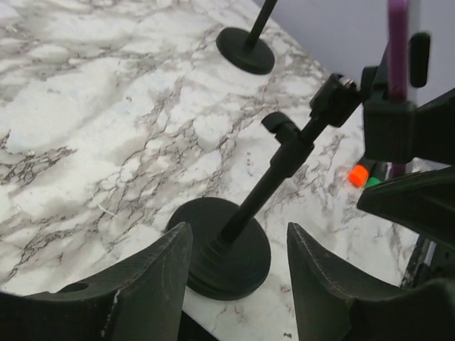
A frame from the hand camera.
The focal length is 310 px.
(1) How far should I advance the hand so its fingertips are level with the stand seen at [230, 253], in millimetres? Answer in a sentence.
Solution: Along where the gripper points, the separation between its tips and the stand seen at [230, 253] is 65 mm.
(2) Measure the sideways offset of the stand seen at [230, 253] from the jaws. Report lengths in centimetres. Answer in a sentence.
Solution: To be in line with the stand seen at [230, 253], the fingertips should slide 1.5 cm left.
